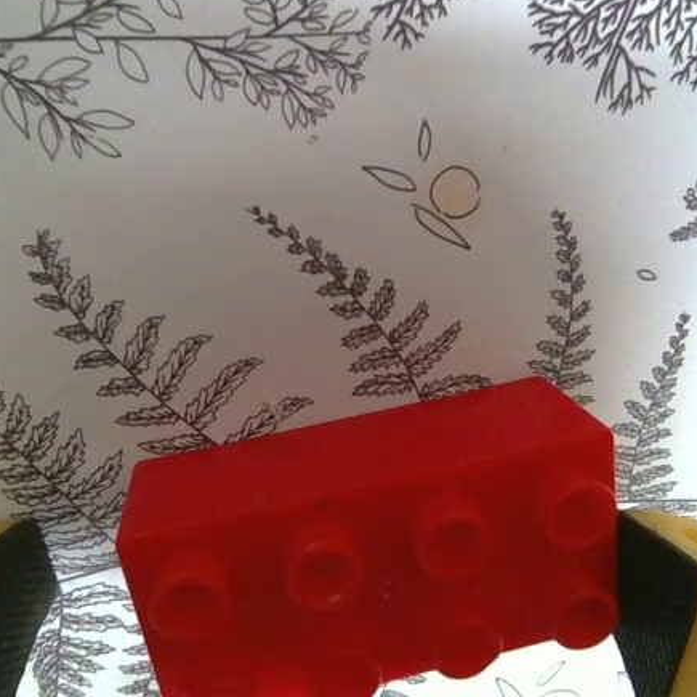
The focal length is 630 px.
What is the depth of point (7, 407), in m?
0.087
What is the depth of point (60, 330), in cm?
8.5
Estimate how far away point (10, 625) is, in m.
0.084
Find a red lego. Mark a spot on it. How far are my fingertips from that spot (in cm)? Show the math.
Where the fingertips would meet: at (318, 541), depth ≈ 9.4 cm
Red lego: at (374, 543), depth ≈ 7.9 cm
Forward = object depth - fingertip depth = 7.9 - 9.4 = -1.5 cm
Right of the fingertips ≈ 0.7 cm
Down from the fingertips ≈ -0.5 cm
Straight-line distance = sqrt(forward^2 + right^2 + down^2) = sqrt((-1.5)^2 + 0.7^2 + (-0.5)^2) = 1.7 cm
